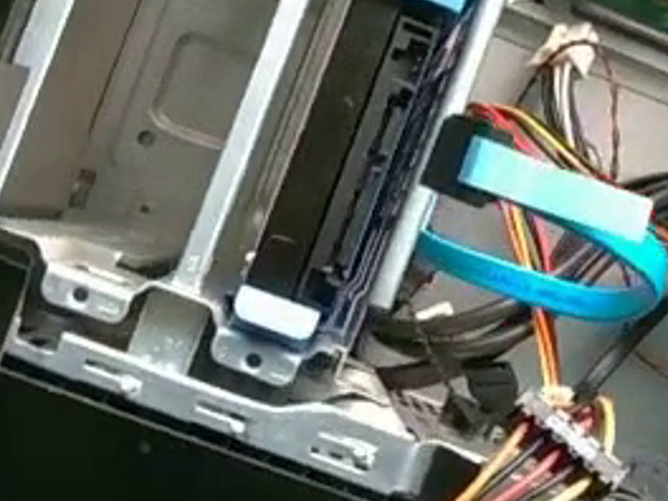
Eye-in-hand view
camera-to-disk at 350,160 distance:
205 millimeters.
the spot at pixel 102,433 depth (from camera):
184 millimeters.
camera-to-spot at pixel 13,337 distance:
191 millimeters.
